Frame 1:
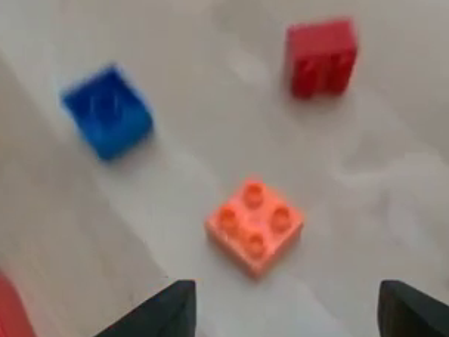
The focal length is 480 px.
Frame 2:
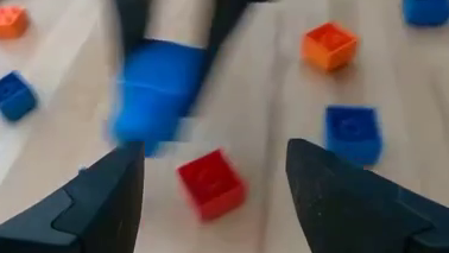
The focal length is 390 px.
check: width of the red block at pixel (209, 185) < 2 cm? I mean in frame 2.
No
